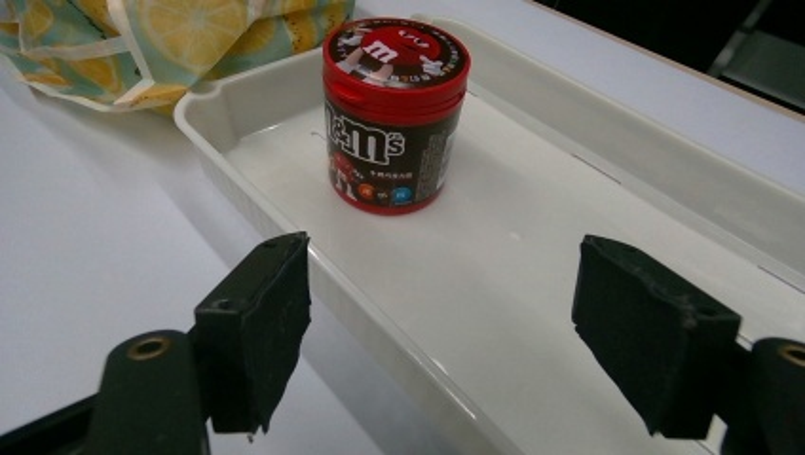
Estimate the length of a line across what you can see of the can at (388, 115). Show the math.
Physical span ≈ 5.9 cm
Edge pixels: (325, 115), (458, 115)
Apparent span = 458 − 325 = 133 px
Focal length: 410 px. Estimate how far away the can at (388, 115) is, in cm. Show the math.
Depth = focal length × physical span / apparent span = 410 × 5.9 / 133 = 18.2 cm
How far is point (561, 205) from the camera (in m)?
0.235
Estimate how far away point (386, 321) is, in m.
0.135
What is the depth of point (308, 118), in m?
0.266
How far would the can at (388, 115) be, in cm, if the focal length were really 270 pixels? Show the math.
Depth = focal length × physical span / apparent span = 270 × 5.9 / 133 = 12.0 cm
